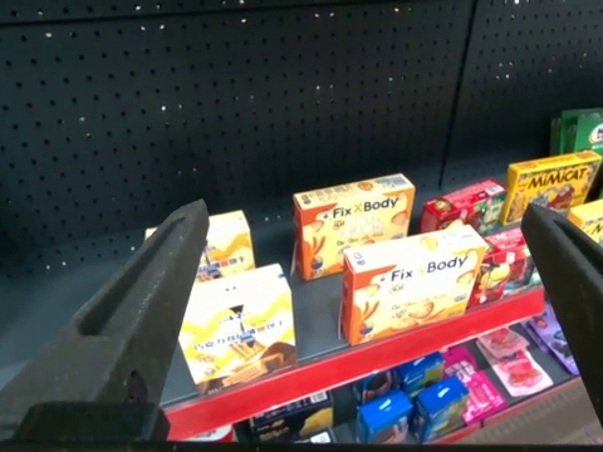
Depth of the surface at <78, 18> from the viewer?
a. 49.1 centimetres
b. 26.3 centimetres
a. 49.1 centimetres
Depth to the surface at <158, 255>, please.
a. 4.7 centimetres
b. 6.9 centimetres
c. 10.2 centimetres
c. 10.2 centimetres
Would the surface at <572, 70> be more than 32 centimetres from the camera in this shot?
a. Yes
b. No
a. Yes
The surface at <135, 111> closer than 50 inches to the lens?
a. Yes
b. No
a. Yes
